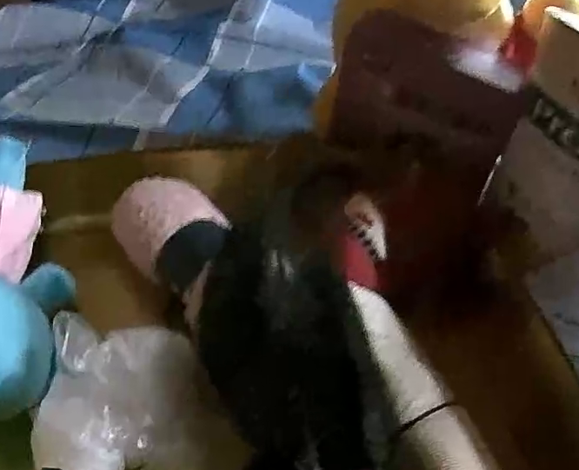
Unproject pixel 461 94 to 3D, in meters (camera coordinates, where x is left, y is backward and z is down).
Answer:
(-0.097, -0.282, -0.081)

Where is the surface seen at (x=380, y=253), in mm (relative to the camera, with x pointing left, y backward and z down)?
(-44, -260, 8)

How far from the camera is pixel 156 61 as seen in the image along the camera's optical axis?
52.2cm

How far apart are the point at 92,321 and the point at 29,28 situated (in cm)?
56.6

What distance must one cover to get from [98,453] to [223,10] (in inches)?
22.82

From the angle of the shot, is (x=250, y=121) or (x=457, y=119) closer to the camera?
(x=457, y=119)

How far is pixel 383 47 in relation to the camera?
0.939ft

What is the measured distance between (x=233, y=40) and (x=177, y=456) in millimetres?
496

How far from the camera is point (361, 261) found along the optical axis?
0.25m

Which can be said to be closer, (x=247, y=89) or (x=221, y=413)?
(x=221, y=413)

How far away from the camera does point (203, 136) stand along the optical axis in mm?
406

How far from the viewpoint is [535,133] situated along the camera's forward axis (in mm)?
256

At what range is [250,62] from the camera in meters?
0.53

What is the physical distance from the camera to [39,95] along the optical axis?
464 mm

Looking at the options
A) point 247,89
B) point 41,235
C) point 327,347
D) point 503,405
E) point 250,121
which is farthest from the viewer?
point 247,89

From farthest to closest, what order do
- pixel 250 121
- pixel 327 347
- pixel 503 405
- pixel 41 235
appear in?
pixel 250 121, pixel 41 235, pixel 503 405, pixel 327 347

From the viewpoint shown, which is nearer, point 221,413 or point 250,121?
point 221,413

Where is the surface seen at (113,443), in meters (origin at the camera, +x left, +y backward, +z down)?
(0.056, -0.156, 0.067)

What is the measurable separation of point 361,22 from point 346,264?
0.484 ft

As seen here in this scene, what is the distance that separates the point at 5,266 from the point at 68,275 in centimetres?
3.8

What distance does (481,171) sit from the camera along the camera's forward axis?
29.9 centimetres

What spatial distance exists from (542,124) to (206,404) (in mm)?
212

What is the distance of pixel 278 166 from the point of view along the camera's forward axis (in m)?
0.30
